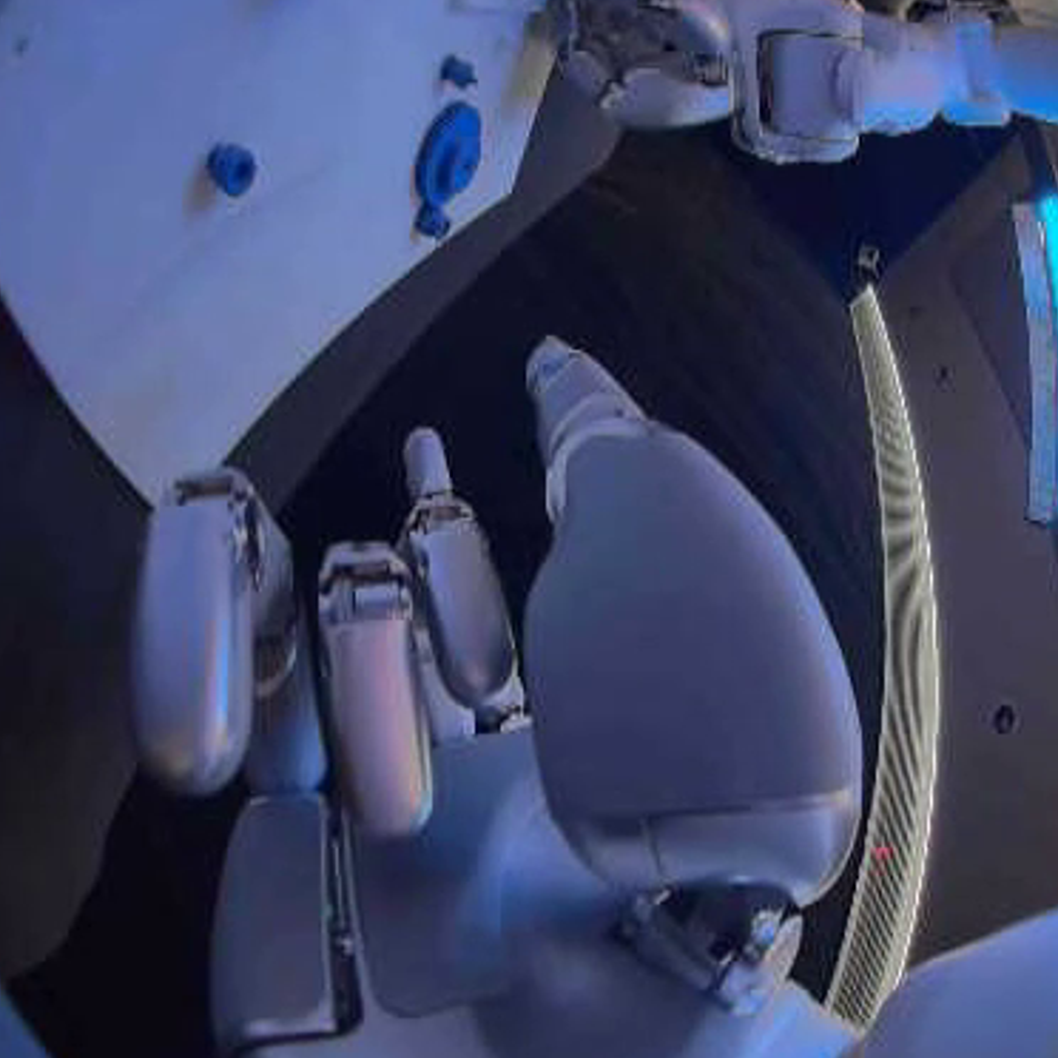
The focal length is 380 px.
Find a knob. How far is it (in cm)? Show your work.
Pixel: (447, 149)
Opposite edges: (424, 231), (466, 104)
Apparent size = sqrt((466 - 424)^2 + (231 - 104)^2) = 134 px
True size: about 7.8 cm
Depth = focal length * true size / apparent size = 380 * 7.8 / 134 = 22.1 cm
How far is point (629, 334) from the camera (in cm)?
109.4
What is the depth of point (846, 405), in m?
1.43
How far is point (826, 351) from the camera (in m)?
1.54
